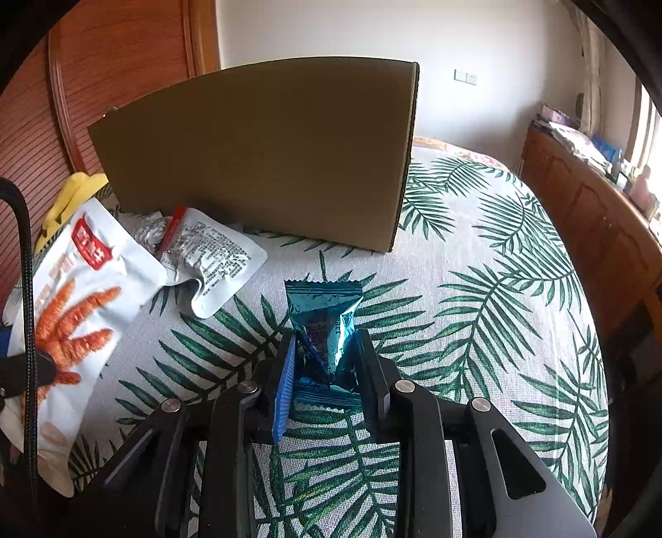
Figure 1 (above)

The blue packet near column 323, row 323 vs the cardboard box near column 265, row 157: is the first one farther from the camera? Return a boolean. false
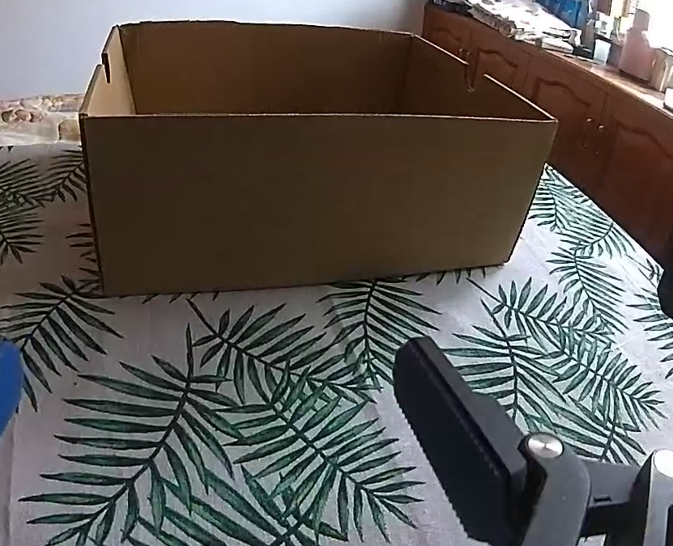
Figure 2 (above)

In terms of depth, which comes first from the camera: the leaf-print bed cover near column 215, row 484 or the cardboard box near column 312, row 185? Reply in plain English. The leaf-print bed cover is nearer the lens.
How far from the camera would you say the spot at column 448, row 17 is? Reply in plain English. Roughly 195.1 centimetres from the viewpoint.
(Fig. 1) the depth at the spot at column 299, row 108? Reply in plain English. About 10.8 centimetres from the camera.
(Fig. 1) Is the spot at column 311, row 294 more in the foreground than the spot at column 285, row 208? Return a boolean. true
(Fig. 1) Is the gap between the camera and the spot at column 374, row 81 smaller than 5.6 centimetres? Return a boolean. false
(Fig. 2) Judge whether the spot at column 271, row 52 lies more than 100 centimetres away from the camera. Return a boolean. false
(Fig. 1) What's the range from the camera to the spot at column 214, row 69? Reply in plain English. Depth: 141.2 centimetres.
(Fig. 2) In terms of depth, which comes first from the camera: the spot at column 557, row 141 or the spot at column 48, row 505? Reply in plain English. Pretty sure it's the spot at column 48, row 505.
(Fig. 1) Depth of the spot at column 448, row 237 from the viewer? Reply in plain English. The spot at column 448, row 237 sits about 18.1 centimetres away.
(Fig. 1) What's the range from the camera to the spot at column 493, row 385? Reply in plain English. Maybe 10.3 centimetres.
